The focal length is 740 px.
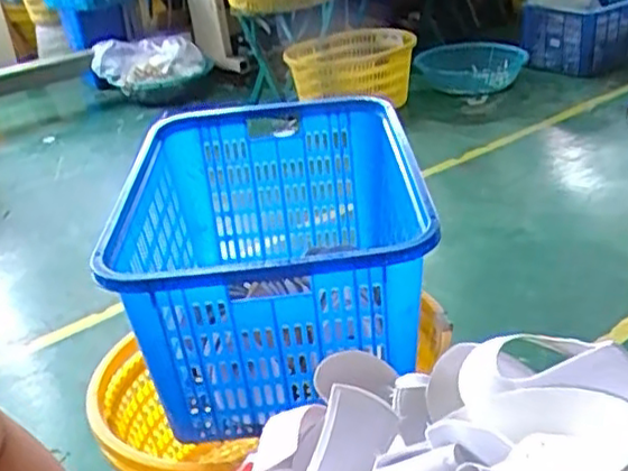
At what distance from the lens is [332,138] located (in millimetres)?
1489

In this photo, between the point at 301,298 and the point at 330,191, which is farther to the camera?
the point at 330,191

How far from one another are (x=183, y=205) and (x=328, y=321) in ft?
2.062

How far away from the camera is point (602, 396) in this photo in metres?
0.437

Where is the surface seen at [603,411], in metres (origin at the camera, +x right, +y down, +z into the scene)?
(0.175, 0.106, 0.443)

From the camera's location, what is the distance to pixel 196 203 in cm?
152.5

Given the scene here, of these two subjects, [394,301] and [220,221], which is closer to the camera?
[394,301]

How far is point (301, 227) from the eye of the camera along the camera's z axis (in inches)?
60.72

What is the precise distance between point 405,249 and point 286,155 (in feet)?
2.147

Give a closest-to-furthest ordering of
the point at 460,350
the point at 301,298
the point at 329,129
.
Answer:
the point at 460,350 < the point at 301,298 < the point at 329,129

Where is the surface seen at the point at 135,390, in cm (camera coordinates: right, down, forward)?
(-31.9, 27.7, 132.7)

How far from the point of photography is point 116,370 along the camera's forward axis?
133.2 cm

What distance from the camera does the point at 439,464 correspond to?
0.516 metres

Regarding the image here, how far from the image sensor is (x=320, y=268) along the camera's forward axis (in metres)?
0.909

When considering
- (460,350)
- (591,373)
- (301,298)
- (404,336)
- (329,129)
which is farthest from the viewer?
(329,129)

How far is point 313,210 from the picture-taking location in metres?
1.538

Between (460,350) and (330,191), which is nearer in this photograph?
(460,350)

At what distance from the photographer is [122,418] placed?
1.331m

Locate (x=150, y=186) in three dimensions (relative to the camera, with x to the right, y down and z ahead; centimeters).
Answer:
(-29.7, -8.9, 135.6)

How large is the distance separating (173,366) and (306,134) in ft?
2.105

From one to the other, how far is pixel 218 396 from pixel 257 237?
1.736 ft

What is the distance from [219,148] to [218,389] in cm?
60.5

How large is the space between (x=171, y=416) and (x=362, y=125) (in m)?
0.652
